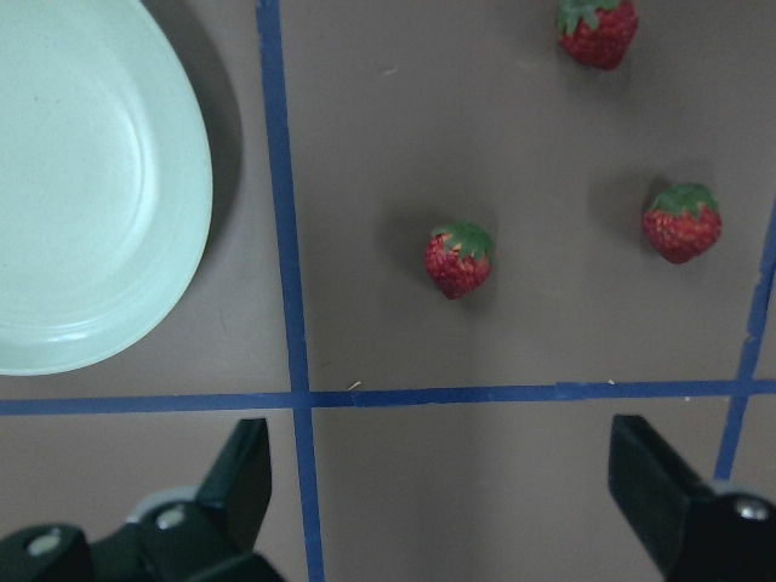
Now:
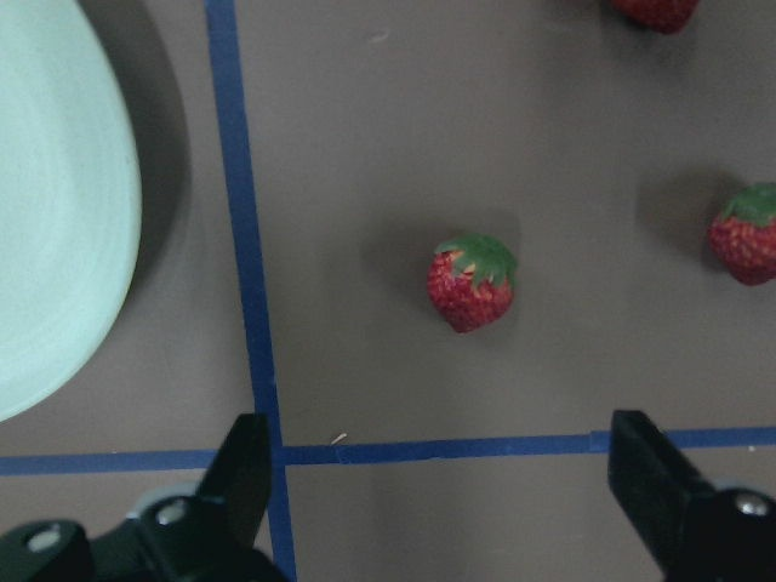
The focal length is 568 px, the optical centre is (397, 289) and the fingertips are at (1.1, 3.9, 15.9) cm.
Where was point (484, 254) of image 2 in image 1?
[468, 235]
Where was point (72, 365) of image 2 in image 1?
[151, 321]
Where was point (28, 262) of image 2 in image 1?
[117, 240]
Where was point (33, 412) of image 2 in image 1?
[115, 359]
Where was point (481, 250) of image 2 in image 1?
[466, 232]
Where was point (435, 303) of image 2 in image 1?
[431, 274]
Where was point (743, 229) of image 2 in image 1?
[665, 218]
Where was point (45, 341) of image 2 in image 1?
[129, 302]
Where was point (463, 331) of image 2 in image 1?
[452, 297]
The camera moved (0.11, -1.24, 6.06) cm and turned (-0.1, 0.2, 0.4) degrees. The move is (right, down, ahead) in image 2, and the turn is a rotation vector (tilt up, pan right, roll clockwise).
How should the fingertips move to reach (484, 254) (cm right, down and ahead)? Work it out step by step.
Same point in image 1: (468, 235)
Lens distortion: small
Corrected for the turn = (468, 235) rotated by (0.1, -0.2, -0.4) degrees = (466, 234)
Parallax in y = 234 - 254 = -20 px
Pixels from centre = 234 - 289 = -55 px
Depth = (focal length · move down - pixels from centre · move ahead) / parallax = (568 · (-1.24) - (-55) · 6.06) / (-20) = (-704.32 - (-333.3)) / (-20) = -371.02 / (-20) = 18.6 cm
Right of the camera = (x - centre x) · depth / focal length = (484 - 397) · 18.6 / 568 = 2.8 cm
Down from the camera = (y - centre y) · depth / focal length = (254 - 289) · 18.6 / 568 = -1.1 cm
From the fingertips = (right, down, depth) - fingertips = (2.8, -1.1, 18.6) - (1.1, 3.9, 15.9) = (1.7, -5.0, 2.7) cm
Would the fingertips close on that exact spot? no
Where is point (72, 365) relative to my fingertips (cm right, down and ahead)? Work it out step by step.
Same point in image 1: (151, 321)
Lens distortion: small
Corrected for the turn = (151, 321) rotated by (0.1, -0.2, -0.4) degrees = (149, 322)
Parallax in x = 149 - 72 = 77 px
Pixels from centre = 149 - 397 = -248 px
Depth = (focal length · move right - pixels from centre · move ahead) / parallax = (568 · 0.11 - (-248) · 6.06) / 77 = (62.48 - (-1502.88)) / 77 = 1565.36 / 77 = 20.3 cm
Right of the camera = (x - centre x) · depth / focal length = (72 - 397) · 20.3 / 568 = -11.6 cm
Down from the camera = (y - centre y) · depth / focal length = (365 - 289) · 20.3 / 568 = 2.7 cm
From the fingertips = (right, down, depth) - fingertips = (-11.6, 2.7, 20.3) - (1.1, 3.9, 15.9) = (-12.7, -1.2, 4.4) cm
Would the fingertips close on that exact spot? no
